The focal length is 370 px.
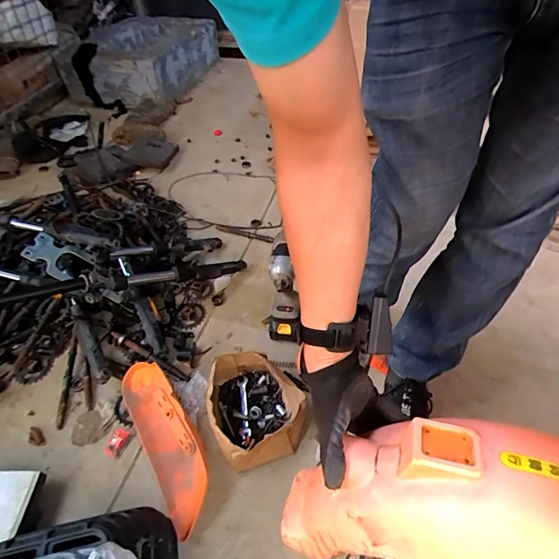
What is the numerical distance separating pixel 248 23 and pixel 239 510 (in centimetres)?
73.9

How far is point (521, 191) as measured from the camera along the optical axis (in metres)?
0.478

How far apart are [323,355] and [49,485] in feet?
2.194

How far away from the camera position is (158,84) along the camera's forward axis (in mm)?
1752

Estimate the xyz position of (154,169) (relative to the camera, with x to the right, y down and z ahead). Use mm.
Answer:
(-489, -431, 1459)

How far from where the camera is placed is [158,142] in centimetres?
154.7

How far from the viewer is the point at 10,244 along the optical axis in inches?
41.31

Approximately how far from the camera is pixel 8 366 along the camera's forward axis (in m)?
0.904

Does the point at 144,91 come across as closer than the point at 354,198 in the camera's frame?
No

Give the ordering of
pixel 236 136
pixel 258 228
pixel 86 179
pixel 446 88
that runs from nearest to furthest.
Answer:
pixel 446 88, pixel 258 228, pixel 86 179, pixel 236 136

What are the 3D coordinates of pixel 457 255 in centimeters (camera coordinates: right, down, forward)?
(28.4, -3.8, 59.6)

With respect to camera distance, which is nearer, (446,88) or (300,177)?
(300,177)

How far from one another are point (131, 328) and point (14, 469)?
14.27 inches

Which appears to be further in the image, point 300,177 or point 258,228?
point 258,228

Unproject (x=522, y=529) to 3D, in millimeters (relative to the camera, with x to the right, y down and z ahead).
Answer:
(207, 213, 319)

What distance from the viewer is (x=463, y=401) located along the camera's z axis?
2.656 ft

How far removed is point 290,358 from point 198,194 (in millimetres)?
749

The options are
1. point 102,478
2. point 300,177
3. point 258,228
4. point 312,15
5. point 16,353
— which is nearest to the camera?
point 312,15

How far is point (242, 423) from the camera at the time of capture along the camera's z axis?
77.0cm

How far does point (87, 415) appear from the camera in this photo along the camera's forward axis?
0.818 metres

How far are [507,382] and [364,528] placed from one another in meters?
0.610

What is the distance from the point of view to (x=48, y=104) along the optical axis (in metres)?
2.010
